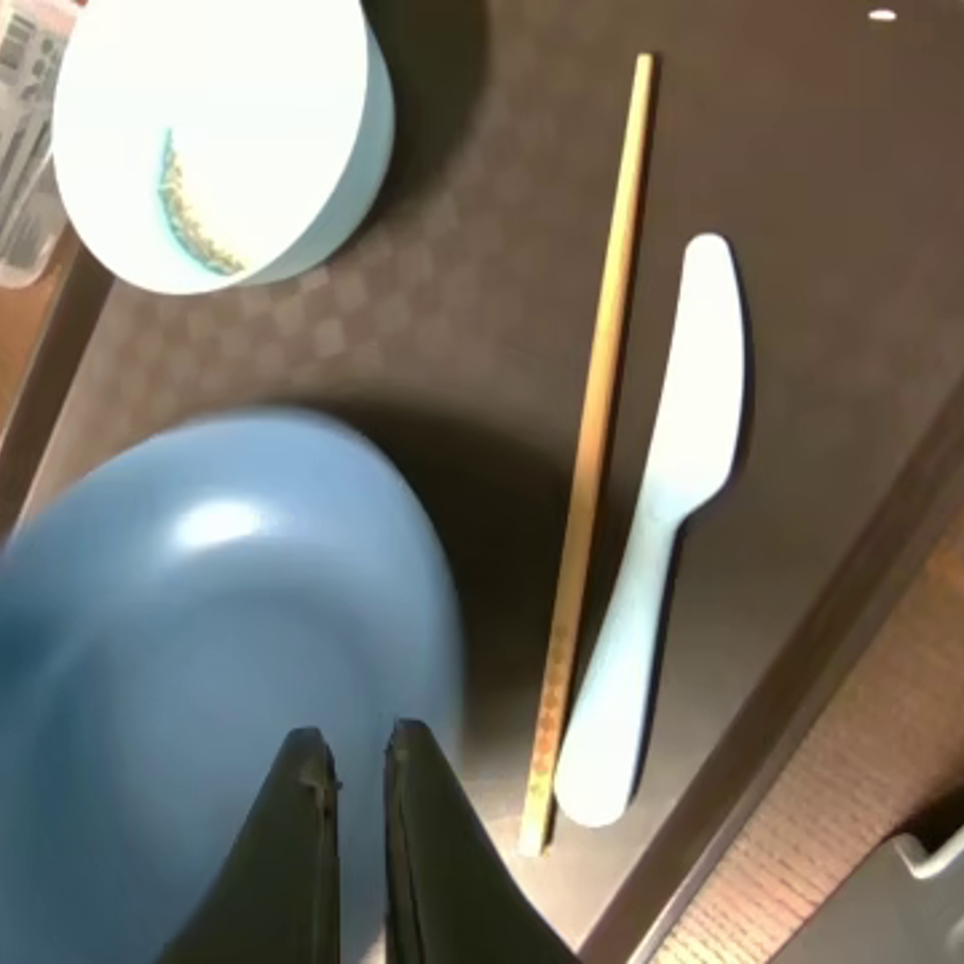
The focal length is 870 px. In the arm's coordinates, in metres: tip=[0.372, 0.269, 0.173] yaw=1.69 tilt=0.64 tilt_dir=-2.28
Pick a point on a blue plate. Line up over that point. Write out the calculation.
Blue plate: pixel (207, 611)
Where the gripper would land: (643, 613)
Error right in the picture ≈ -0.144 m
Error up in the picture ≈ -0.007 m
Picture right, in the arm's axes = (cos(yaw), sin(yaw)) = (cos(1.69), sin(1.69)) = (-0.119, 0.993)
Picture up, in the arm's axes = (-sin(yaw), cos(yaw)) = (-0.993, -0.119)
Move = error right × picture right + error up × picture up = -0.144 × (-0.119, 0.993) + (-0.007) × (-0.993, -0.119) = (0.024, -0.142) m
New position = tip + move = (0.372, 0.269) + (0.024, -0.142) = (0.396, 0.127) m
Length of the move = √(0.024² + (-0.142)²) = 0.144 m
Lined up before the move (within 0.02 m)? 0.144 ≥ 0.02, so no
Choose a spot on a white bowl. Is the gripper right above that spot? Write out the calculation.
White bowl: pixel (212, 81)
Where the gripper would land: (643, 613)
Error right in the picture ≈ -0.141 m
Error up in the picture ≈ 0.178 m
Picture right, in the arm's axes = (cos(yaw), sin(yaw)) = (cos(1.69), sin(1.69)) = (-0.119, 0.993)
Picture up, in the arm's axes = (-sin(yaw), cos(yaw)) = (-0.993, -0.119)
Move = error right × picture right + error up × picture up = -0.141 × (-0.119, 0.993) + 0.178 × (-0.993, -0.119) = (-0.160, -0.161) m
New position = tip + move = (0.372, 0.269) + (-0.160, -0.161) = (0.212, 0.108) m
Length of the move = √((-0.160)² + (-0.161)²) = 0.227 m
Lined up (within 0.02 m)? 0.227 ≥ 0.02, so no
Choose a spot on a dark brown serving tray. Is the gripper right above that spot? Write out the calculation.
Dark brown serving tray: pixel (933, 159)
Where the gripper would land: (643, 613)
Error right in the picture ≈ 0.073 m
Error up in the picture ≈ 0.121 m
Picture right, in the arm's axes = (cos(yaw), sin(yaw)) = (cos(1.69), sin(1.69)) = (-0.119, 0.993)
Picture up, in the arm's axes = (-sin(yaw), cos(yaw)) = (-0.993, -0.119)
Move = error right × picture right + error up × picture up = 0.073 × (-0.119, 0.993) + 0.121 × (-0.993, -0.119) = (-0.129, 0.058) m
New position = tip + move = (0.372, 0.269) + (-0.129, 0.058) = (0.243, 0.327) m
Length of the move = √((-0.129)² + 0.058²) = 0.141 m
Lined up (within 0.02 m)? 0.141 ≥ 0.02, so no
